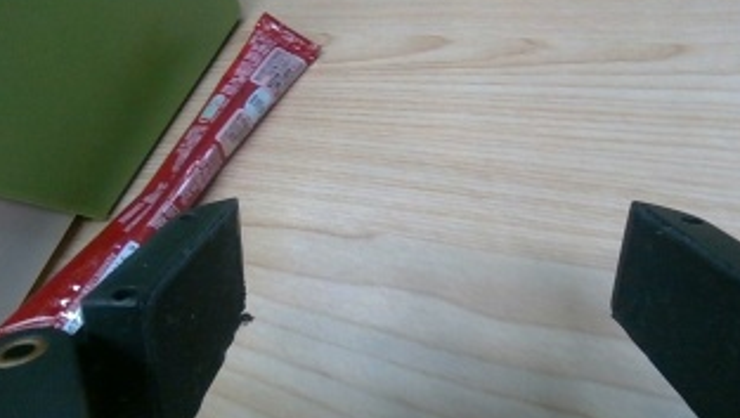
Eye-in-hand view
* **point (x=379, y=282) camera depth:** 0.145 metres
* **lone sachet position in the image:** (x=197, y=159)
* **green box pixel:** (x=29, y=57)
